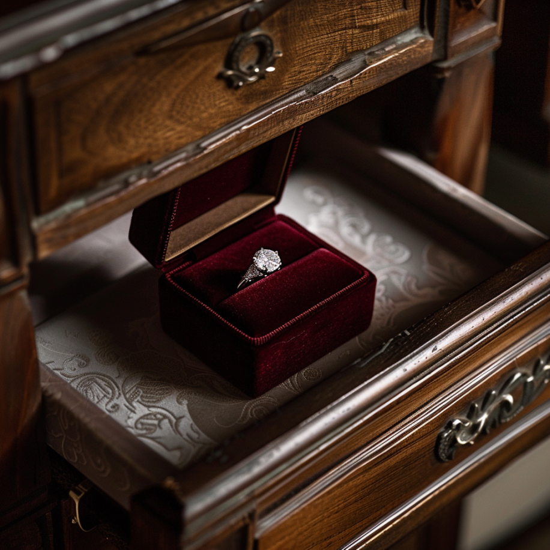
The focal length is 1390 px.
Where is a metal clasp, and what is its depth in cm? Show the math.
Pixel: (77, 499)
Opposite edges: (80, 483), (83, 531)
Apparent size = √((83 - 80)² + (531 - 483)²) = 48 px
True size ≈ 1.6 cm
Distance from the camera = focal length × true size / apparent size = 1390 × 1.6 / 48 = 46.3 cm
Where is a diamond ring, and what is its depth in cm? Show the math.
Pixel: (260, 266)
Opposite edges: (236, 287), (278, 252)
Apparent size = √((278 - 236)² + (287 - 252)²) = 55 px
True size ≈ 2.0 cm
Distance from the camera = focal length × true size / apparent size = 1390 × 2.0 / 55 = 50.5 cm
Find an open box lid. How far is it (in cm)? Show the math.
Pixel: (214, 205)
Opposite edges: (139, 251), (296, 144)
Apparent size = √((296 - 139)² + (251 - 144)²) = 190 px
True size ≈ 7.3 cm
Distance from the camera = focal length × true size / apparent size = 1390 × 7.3 / 190 = 53.4 cm
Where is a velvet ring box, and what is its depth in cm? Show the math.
Pixel: (225, 251)
Opposite edges: (182, 187), (315, 359)
Apparent size = √((315 - 182)² + (359 - 187)²) = 217 px
True size ≈ 8.1 cm
Distance from the camera = focal length × true size / apparent size = 1390 × 8.1 / 217 = 51.9 cm
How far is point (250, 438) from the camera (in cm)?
44.5
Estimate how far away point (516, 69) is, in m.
0.611
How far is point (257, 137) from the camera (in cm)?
47.3
